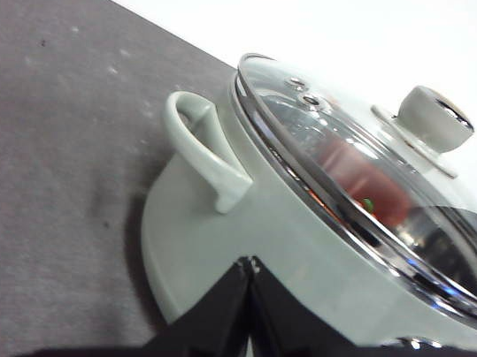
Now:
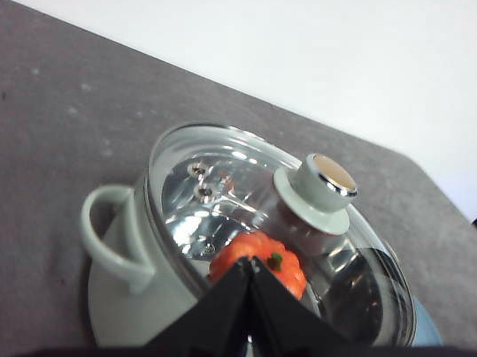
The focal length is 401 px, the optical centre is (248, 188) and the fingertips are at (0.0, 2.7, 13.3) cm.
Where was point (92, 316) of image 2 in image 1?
[148, 254]
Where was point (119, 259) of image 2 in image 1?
[213, 157]
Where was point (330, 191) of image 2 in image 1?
[449, 117]
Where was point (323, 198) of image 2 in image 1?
[438, 126]
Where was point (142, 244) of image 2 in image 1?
[232, 151]
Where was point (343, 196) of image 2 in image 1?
[464, 126]
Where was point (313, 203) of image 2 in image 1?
[423, 135]
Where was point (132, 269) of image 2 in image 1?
[226, 172]
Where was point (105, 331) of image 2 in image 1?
[169, 266]
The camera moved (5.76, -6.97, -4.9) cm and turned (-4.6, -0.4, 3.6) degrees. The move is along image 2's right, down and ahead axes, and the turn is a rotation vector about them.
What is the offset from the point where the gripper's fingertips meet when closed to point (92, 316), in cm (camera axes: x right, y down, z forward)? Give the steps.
Match in image 1: (148, 254)
Lens distortion: small
Corrected for the turn = (148, 254) rotated by (4.6, 0.4, -3.6) degrees = (155, 227)
Parallax in y = 227 - 316 = -89 px
Pixels from centre = 227 - 188 = 39 px
Depth = (focal length * move down - pixels from centre * move ahead) / parallax = (401 * (-6.97) - 39 * (-4.9)) / (-89) = (-2794.97 - (-191.1)) / (-89) = -2603.87 / (-89) = 29.3 cm
Right of the camera = (x - centre x) * depth / focal length = (92 - 248) * 29.3 / 401 = -11.4 cm
Down from the camera = (y - centre y) * depth / focal length = (316 - 188) * 29.3 / 401 = 9.4 cm
From the fingertips = (right, down, depth) - fingertips = (-11.4, 9.4, 29.3) - (0.0, 2.7, 13.3) = (-11.4, 6.7, 16.0) cm
Between the fingers? no
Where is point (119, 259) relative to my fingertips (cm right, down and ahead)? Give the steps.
Match in image 1: (213, 157)
Lens distortion: small
Corrected for the turn = (213, 157) rotated by (4.6, 0.4, -3.6) degrees = (213, 127)
Parallax in y = 127 - 259 = -132 px
Pixels from centre = 127 - 188 = -61 px
Depth = (focal length * move down - pixels from centre * move ahead) / parallax = (401 * (-6.97) - (-61) * (-4.9)) / (-132) = (-2794.97 - 298.9) / (-132) = -3093.87 / (-132) = 23.4 cm
Right of the camera = (x - centre x) * depth / focal length = (119 - 248) * 23.4 / 401 = -7.5 cm
Down from the camera = (y - centre y) * depth / focal length = (259 - 188) * 23.4 / 401 = 4.1 cm
From the fingertips = (right, down, depth) - fingertips = (-7.5, 4.1, 23.4) - (0.0, 2.7, 13.3) = (-7.5, 1.4, 10.1) cm
Between the fingers? no
